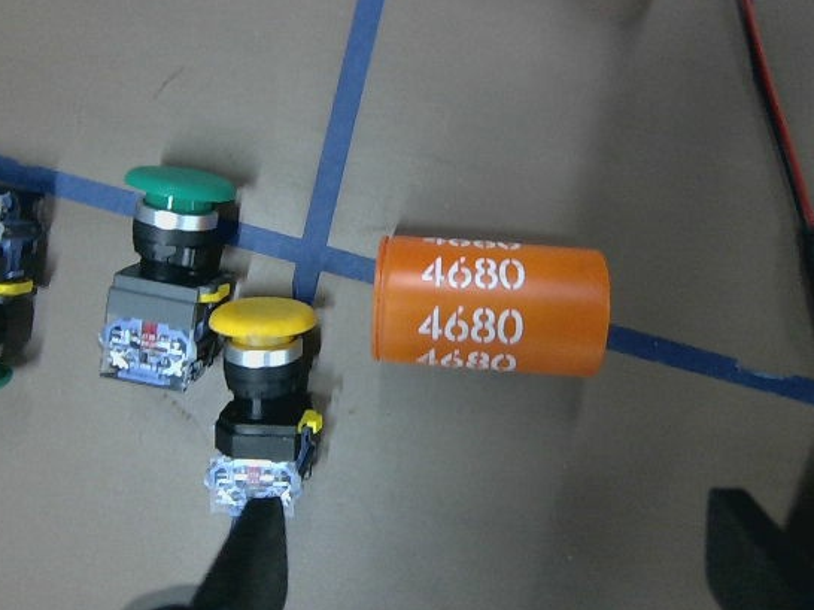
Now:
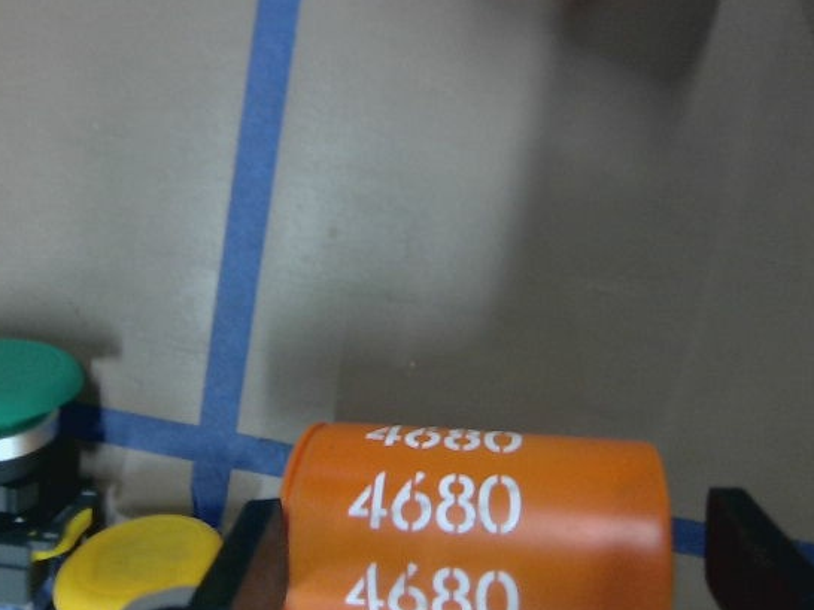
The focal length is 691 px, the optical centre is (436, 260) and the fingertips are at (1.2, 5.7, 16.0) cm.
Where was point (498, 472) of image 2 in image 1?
[509, 257]
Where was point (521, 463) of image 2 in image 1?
[522, 254]
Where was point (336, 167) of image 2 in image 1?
[407, 70]
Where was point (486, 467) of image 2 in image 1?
[502, 255]
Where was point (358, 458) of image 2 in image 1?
[422, 249]
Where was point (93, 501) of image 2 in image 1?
[230, 281]
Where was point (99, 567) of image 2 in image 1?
[239, 310]
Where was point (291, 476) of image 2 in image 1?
[381, 257]
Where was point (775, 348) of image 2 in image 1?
[688, 210]
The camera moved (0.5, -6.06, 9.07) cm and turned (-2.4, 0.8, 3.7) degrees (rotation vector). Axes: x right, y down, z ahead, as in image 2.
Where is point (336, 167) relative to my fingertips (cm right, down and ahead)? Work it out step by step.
Same point in image 1: (407, 70)
Lens distortion: small
Corrected for the turn = (407, 70) rotated by (2.4, -0.8, -3.7) degrees = (384, 41)
Shift in y = 41 − 167 = -126 px
Pixels from centre = 41 − 260 = -219 px
Depth = (focal length × move down − pixels from centre × move ahead) ÷ shift = (691 × (-6.06) − (-219) × 9.07) ÷ (-126) = (-4187.46 − (-1986.33)) ÷ (-126) = -2201.13 ÷ (-126) = 17.5 cm
Right of the camera = (x − centre x) × depth ÷ focal length = (336 − 436) × 17.5 ÷ 691 = -2.5 cm
Down from the camera = (y − centre y) × depth ÷ focal length = (167 − 260) × 17.5 ÷ 691 = -2.4 cm
Offset = (right, down, depth) − fingertips = (-2.5, -2.4, 17.5) − (1.2, 5.7, 16.0) = (-3.7, -8.1, 1.5) cm
Between the fingers? no
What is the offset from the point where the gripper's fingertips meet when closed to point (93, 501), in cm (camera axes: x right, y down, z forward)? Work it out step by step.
Same point in image 1: (230, 281)
Lens distortion: small
Corrected for the turn = (230, 281) rotated by (2.4, -0.8, -3.7) degrees = (220, 266)
Shift in y = 266 − 501 = -235 px
Pixels from centre = 266 − 260 = 6 px
Depth = (focal length × move down − pixels from centre × move ahead) ÷ shift = (691 × (-6.06) − 6 × 9.07) ÷ (-235) = (-4187.46 − 54.42) ÷ (-235) = -4241.88 ÷ (-235) = 18.1 cm
Right of the camera = (x − centre x) × depth ÷ focal length = (93 − 436) × 18.1 ÷ 691 = -9.0 cm
Down from the camera = (y − centre y) × depth ÷ focal length = (501 − 260) × 18.1 ÷ 691 = 6.3 cm
Offset = (right, down, depth) − fingertips = (-9.0, 6.3, 18.1) − (1.2, 5.7, 16.0) = (-10.2, 0.6, 2.1) cm
Between the fingers? no
